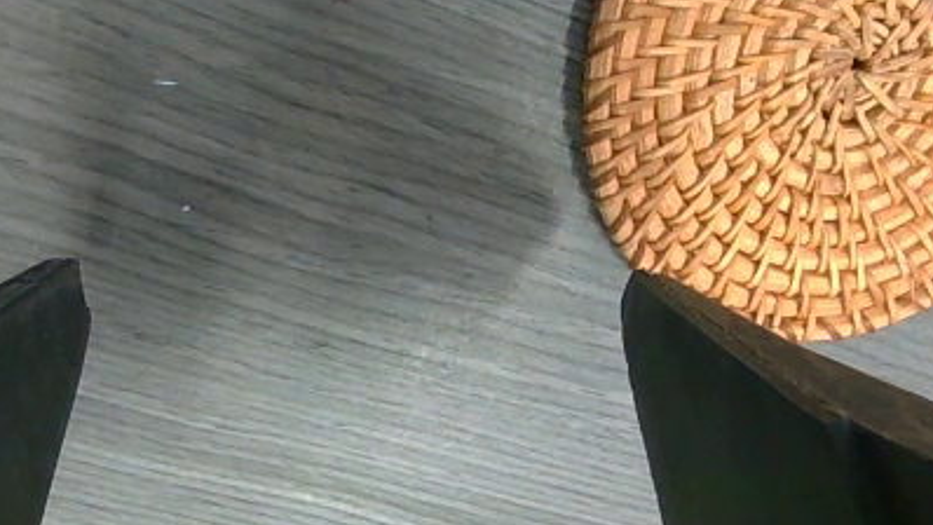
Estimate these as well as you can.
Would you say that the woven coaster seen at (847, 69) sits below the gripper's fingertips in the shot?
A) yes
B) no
B
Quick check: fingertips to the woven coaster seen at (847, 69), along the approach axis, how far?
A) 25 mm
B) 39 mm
B
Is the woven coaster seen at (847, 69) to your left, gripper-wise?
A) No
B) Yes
A
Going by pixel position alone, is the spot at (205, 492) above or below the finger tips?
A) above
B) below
B
